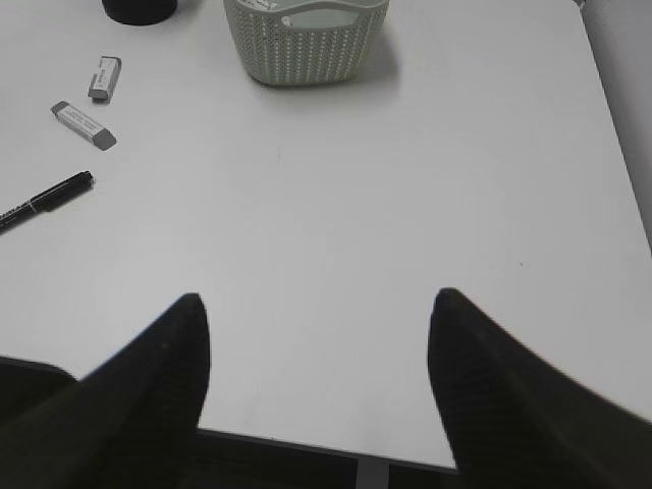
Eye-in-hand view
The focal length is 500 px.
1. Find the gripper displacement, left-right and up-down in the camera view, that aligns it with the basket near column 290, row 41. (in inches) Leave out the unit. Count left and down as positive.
(0.8, -1.5)
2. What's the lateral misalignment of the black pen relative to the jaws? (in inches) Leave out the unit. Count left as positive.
7.5
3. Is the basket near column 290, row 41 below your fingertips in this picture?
no
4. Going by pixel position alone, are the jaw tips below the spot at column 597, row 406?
no
